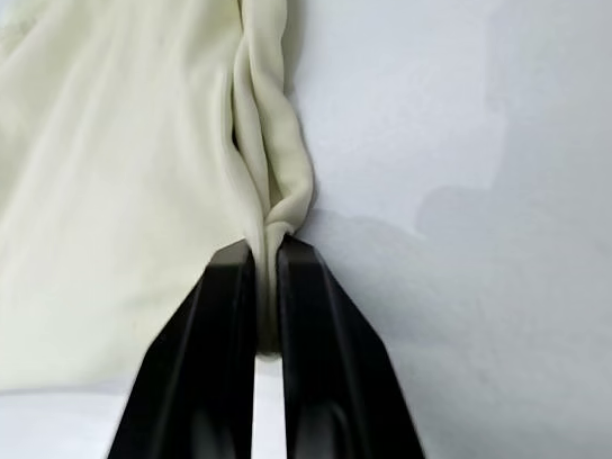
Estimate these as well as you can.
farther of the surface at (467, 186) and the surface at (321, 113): the surface at (321, 113)
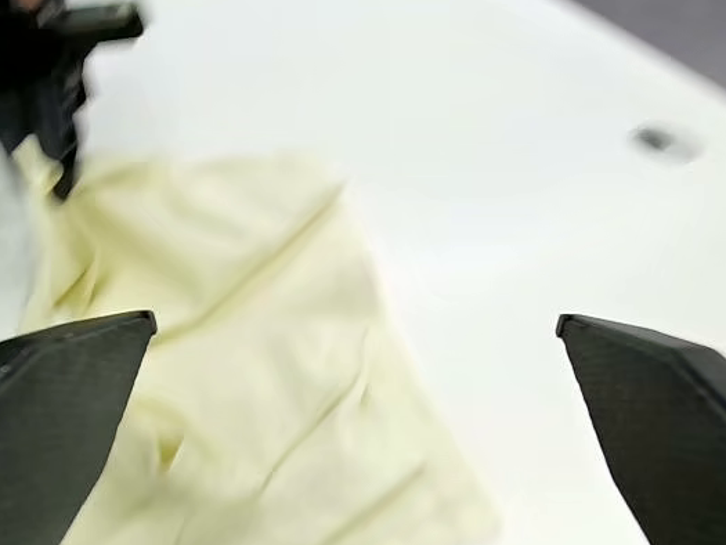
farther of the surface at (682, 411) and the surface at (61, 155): the surface at (61, 155)
